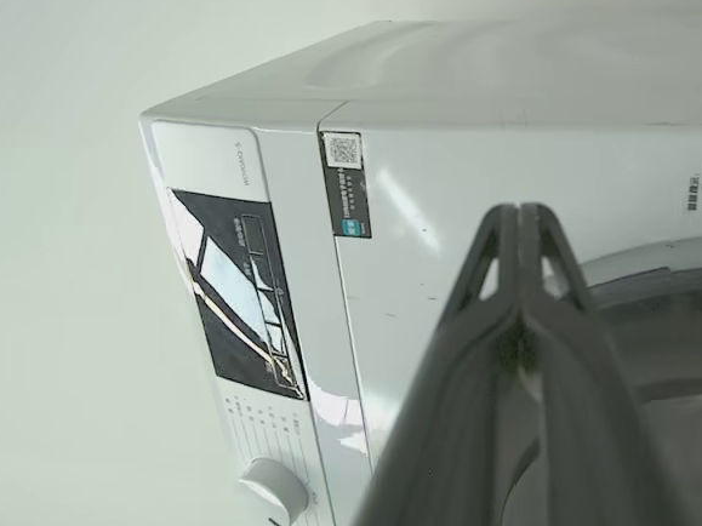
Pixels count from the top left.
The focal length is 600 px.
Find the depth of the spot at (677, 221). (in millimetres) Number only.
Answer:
299
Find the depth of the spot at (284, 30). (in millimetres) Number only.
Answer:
927
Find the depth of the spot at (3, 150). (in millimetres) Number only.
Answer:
1256
